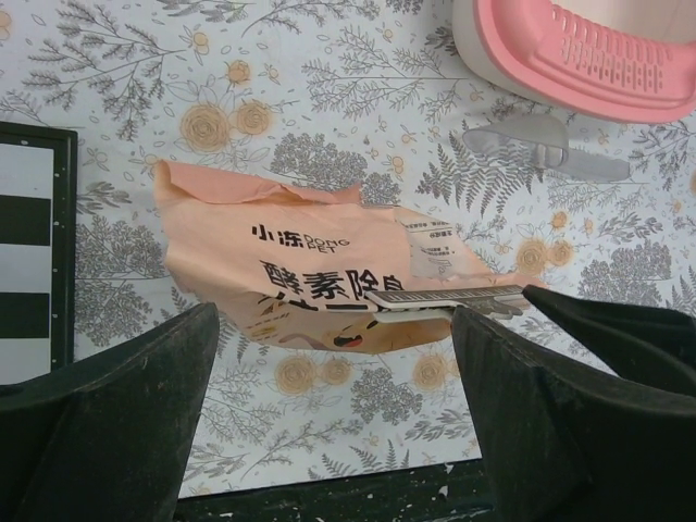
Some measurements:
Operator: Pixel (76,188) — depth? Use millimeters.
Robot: 319 millimeters
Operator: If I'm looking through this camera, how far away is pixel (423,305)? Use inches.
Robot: 9.8 inches
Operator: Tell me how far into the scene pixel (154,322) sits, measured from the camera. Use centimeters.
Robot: 36.6 centimeters
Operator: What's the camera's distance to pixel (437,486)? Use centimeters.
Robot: 48.3 centimeters
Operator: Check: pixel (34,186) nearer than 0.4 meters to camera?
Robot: Yes
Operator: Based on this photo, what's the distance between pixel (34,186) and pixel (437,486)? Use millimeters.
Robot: 489 millimeters
